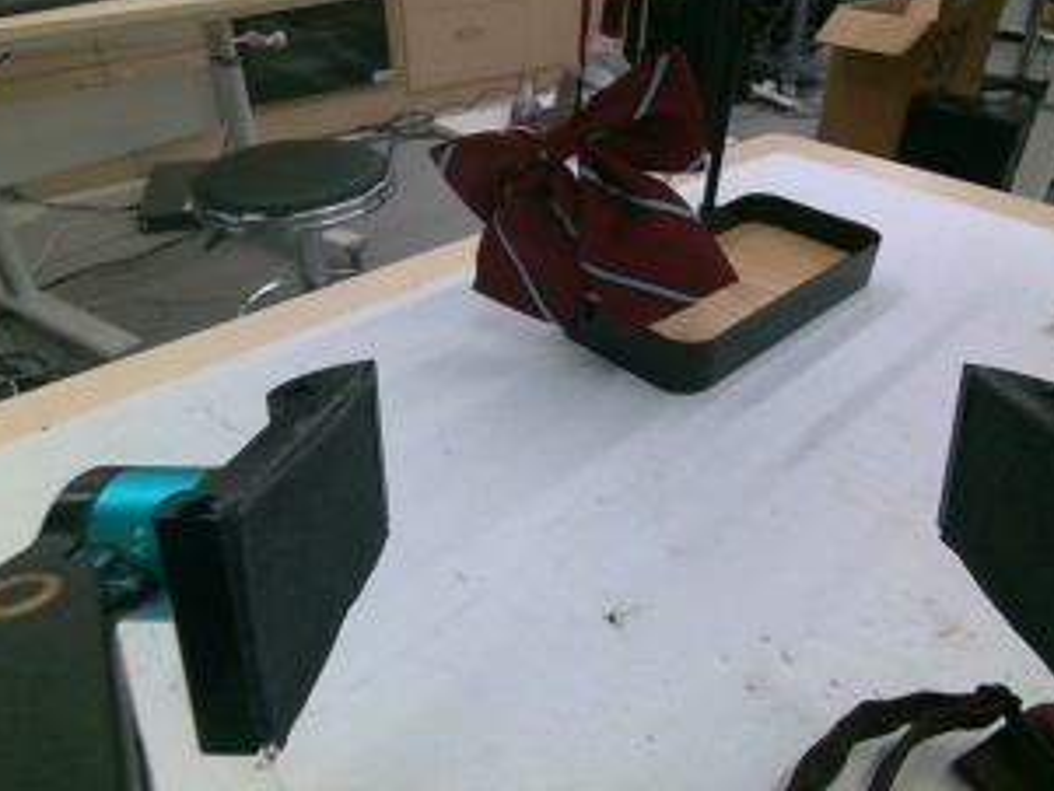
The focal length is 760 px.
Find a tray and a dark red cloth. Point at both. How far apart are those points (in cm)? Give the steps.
Tray: at (803, 253), depth ≈ 48.8 cm
Dark red cloth: at (597, 232), depth ≈ 34.8 cm
Difference in the image plane ≈ 13.5 cm
Depth difference = 48.8 - 34.8 = 14.0 cm
Straight-line distance = √(difference in the image plane² + depth difference²) = √(13.5² + 14.0²) = 19.4 cm
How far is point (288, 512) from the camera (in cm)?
7.3
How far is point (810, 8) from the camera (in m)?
3.41
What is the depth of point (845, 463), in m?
0.33
